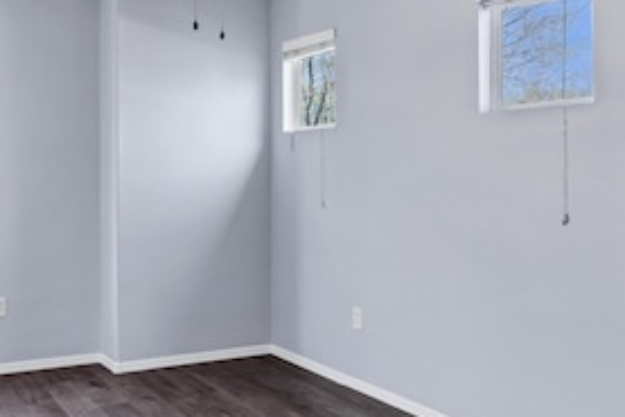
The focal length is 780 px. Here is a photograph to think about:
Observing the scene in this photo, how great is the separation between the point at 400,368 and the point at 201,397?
3.78ft

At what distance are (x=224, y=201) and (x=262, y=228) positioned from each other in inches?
14.2

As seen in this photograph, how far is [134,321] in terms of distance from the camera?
16.7 ft

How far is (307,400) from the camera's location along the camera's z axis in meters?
4.55

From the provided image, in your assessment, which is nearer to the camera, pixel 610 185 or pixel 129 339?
pixel 610 185

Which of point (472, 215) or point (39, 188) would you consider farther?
point (39, 188)

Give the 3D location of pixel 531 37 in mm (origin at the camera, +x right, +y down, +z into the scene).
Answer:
(996, -793, 3710)

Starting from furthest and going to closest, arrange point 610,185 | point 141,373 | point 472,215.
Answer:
point 141,373, point 472,215, point 610,185

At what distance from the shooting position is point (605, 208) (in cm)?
332

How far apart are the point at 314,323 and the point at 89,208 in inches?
67.6

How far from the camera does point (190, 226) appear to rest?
528 centimetres

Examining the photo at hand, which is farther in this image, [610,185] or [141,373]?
[141,373]

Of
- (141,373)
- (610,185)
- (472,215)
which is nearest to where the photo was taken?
(610,185)

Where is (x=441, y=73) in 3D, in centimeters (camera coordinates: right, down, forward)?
(65, -70, 409)

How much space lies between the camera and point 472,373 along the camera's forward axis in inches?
156

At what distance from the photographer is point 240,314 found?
217 inches

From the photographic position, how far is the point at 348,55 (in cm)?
477

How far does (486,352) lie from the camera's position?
3876mm

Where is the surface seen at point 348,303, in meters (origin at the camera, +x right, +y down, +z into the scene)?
(0.21, 0.57, 4.83)

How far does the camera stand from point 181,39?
5.21m

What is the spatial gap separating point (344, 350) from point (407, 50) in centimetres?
185

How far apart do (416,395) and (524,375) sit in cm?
80

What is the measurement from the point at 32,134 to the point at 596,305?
3.55 meters
